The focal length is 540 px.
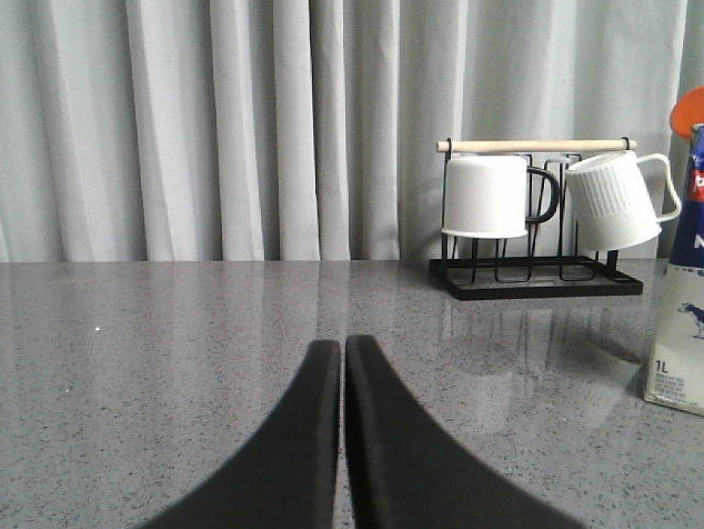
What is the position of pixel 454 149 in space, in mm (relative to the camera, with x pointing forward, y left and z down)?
(642, -122, -137)

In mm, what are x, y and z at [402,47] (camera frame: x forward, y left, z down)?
(734, -69, -296)

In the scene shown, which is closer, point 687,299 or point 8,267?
point 687,299

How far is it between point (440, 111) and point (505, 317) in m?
0.311

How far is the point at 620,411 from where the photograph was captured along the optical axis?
404 millimetres

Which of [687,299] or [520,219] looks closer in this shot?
[687,299]

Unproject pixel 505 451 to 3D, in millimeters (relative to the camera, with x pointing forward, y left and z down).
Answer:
(356, -98, 119)

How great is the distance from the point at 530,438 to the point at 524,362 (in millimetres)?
116

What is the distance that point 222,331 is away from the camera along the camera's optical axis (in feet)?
1.764

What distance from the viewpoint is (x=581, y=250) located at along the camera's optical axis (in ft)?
2.463

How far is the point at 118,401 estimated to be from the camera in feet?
1.349

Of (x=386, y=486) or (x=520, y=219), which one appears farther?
(x=520, y=219)

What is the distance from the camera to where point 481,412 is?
1.310ft

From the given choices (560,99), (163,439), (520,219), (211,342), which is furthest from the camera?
(560,99)

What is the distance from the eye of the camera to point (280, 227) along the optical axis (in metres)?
0.787

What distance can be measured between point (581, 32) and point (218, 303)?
587mm

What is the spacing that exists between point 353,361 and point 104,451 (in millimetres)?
310

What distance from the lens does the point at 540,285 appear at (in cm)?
66.9

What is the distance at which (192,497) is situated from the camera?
0.213ft

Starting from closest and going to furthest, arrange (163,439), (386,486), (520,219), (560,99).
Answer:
(386,486), (163,439), (520,219), (560,99)

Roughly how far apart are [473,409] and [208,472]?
189mm

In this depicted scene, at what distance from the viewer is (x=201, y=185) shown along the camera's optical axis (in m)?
0.773

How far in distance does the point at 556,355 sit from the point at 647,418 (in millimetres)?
106
